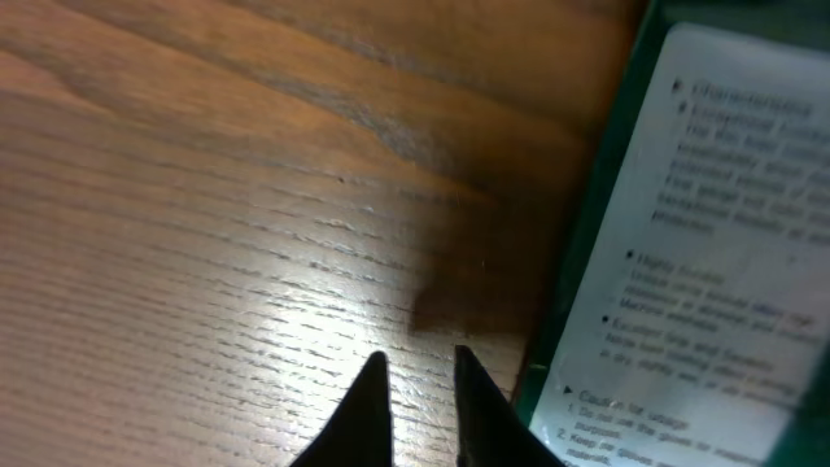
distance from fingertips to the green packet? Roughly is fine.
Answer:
7 centimetres.
